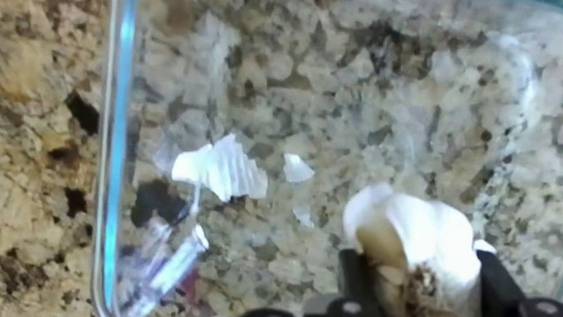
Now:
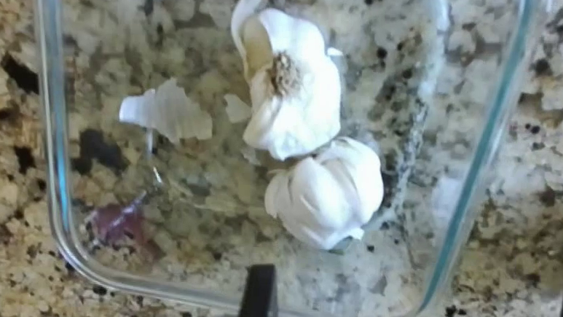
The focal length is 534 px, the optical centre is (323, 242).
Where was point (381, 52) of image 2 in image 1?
[486, 134]
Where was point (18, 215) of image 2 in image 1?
[58, 259]
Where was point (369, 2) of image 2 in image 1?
[482, 83]
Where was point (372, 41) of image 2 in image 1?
[478, 122]
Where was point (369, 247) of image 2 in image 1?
out of view
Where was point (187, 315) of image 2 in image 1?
out of view
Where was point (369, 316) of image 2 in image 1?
out of view
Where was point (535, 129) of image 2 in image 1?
out of view
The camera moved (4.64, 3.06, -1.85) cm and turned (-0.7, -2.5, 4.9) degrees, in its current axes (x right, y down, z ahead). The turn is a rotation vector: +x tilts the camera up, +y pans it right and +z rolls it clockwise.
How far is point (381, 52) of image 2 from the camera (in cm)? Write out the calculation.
Same point in image 1: (486, 134)
Lens distortion: small
Corrected for the turn = (486, 134) rotated by (0.7, 2.5, -4.9) degrees = (502, 111)
Shift in x = 502 - 381 = 121 px
Pixels from centre = 502 - 323 = 179 px
Depth = (focal length * move right - pixels from centre * move ahead) / shift = (534 * 4.64 - 179 * (-1.85)) / 121 = (2477.76 - (-331.15)) / 121 = 2808.91 / 121 = 23.2 cm
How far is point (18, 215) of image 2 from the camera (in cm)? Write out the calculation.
Same point in image 1: (58, 259)
Lens distortion: small
Corrected for the turn = (58, 259) rotated by (0.7, 2.5, -4.9) degrees = (89, 273)
Shift in x = 89 - 18 = 71 px
Pixels from centre = 89 - 323 = -234 px
Depth = (focal length * move right - pixels from centre * move ahead) / shift = (534 * 4.64 - (-234) * (-1.85)) / 71 = (2477.76 - 432.9) / 71 = 2044.86 / 71 = 28.8 cm
